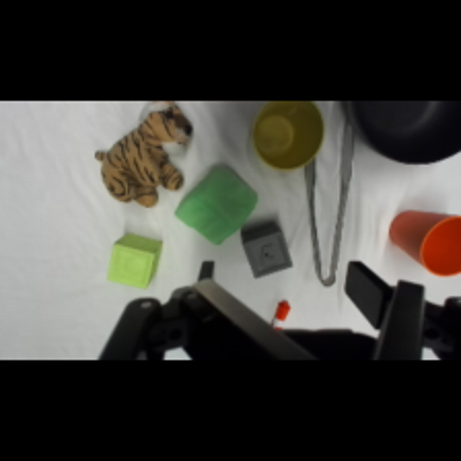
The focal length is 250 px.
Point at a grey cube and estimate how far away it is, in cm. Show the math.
Pixel: (266, 247)
Edge pixels: (259, 226), (274, 273)
Apparent size = √((274 − 259)² + (273 − 226)²) = 49 px
Real size ≈ 7.0 cm
Distance = focal length × real size / apparent size = 250 × 7.0 / 49 = 35.7 cm
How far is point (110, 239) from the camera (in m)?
0.38
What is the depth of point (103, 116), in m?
0.33
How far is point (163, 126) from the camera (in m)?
0.29
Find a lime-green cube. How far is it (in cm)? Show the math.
Pixel: (134, 260)
Edge pixels: (129, 285), (140, 237)
Apparent size = √((140 − 129)² + (285 − 237)²) = 49 px
Real size ≈ 6.9 cm
Distance = focal length × real size / apparent size = 250 × 6.9 / 49 = 35.2 cm
